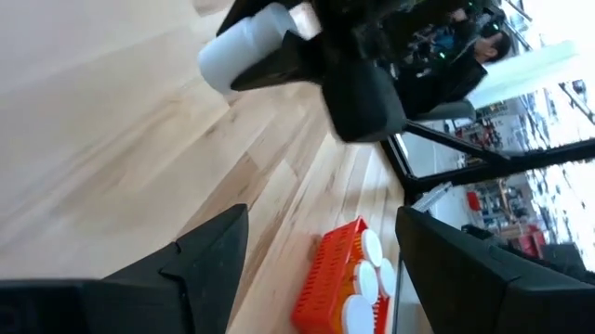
Projected onto the approach axis, the distance from the fingertips to the round white cap near <370, 240> comes to 20.6cm.
To center on the round white cap near <370, 240>, the arm must translate right.
Seen from the wrist camera, the round white cap near <370, 240> sits off the gripper axis vertically, at 14.4cm down.
